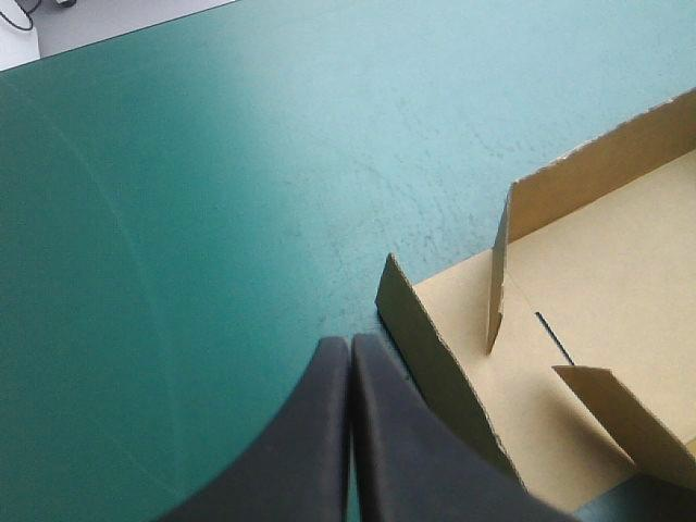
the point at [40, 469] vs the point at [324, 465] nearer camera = The point at [324, 465].
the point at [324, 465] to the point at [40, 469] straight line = 15 inches.
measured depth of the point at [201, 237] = 18 inches.
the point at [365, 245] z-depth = 17 inches.
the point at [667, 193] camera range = 17 inches.
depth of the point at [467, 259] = 16 inches.
